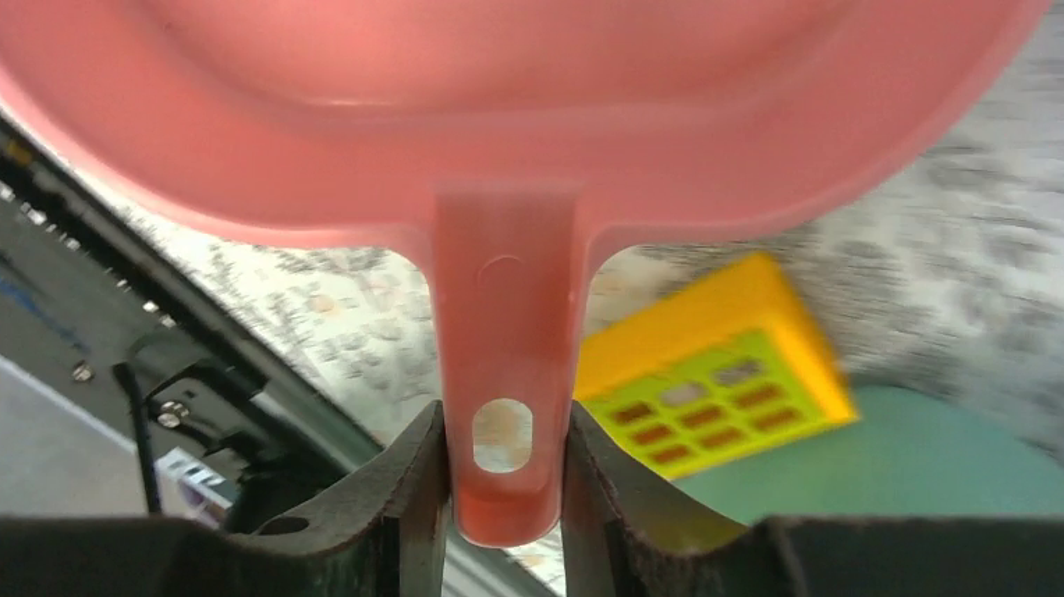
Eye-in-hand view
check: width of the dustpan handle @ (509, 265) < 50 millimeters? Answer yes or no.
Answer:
Yes
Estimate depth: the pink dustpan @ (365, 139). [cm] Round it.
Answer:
It's about 10 centimeters away.
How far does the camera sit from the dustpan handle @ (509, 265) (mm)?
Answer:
The dustpan handle @ (509, 265) sits about 96 millimeters away.
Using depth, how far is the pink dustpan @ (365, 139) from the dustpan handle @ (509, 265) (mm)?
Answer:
My estimate is 32 millimeters.
